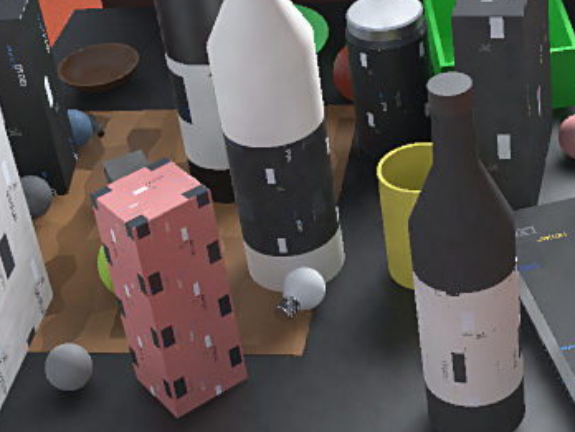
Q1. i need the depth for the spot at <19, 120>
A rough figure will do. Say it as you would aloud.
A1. one hundred forty-seven centimetres

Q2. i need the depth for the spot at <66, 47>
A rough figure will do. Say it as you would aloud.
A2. one hundred seventy-eight centimetres

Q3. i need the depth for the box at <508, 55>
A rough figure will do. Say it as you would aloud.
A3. one hundred twenty-eight centimetres

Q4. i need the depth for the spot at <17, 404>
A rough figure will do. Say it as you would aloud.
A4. one hundred twenty-eight centimetres

